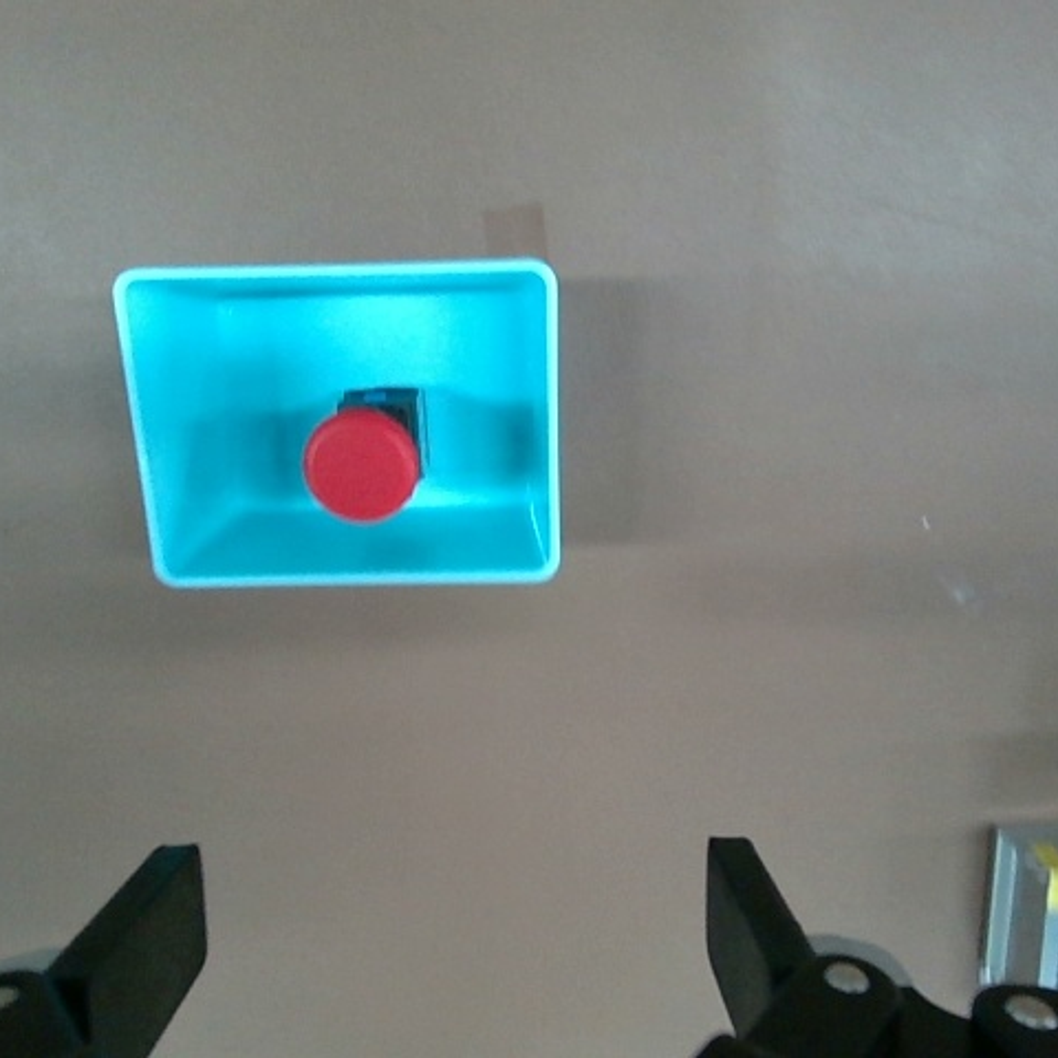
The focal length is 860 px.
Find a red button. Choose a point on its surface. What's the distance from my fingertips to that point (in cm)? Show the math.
Where the fingertips would meet: at (460, 861), depth ≈ 16.4 cm
Red button: at (362, 457), depth ≈ 27.9 cm
Forward = object depth − fingertip depth = 27.9 − 16.4 = 11.5 cm
Right of the fingertips ≈ -3.9 cm
Down from the fingertips ≈ -8.9 cm
Distance = √(forward² + right² + down²) = √(11.5² + (-3.9)² + (-8.9)²) = 15.1 cm
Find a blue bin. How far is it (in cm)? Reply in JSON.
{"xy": [245, 358], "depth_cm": 34.4}
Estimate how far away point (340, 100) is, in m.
0.319
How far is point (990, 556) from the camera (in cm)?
37.2
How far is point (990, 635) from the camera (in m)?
0.383
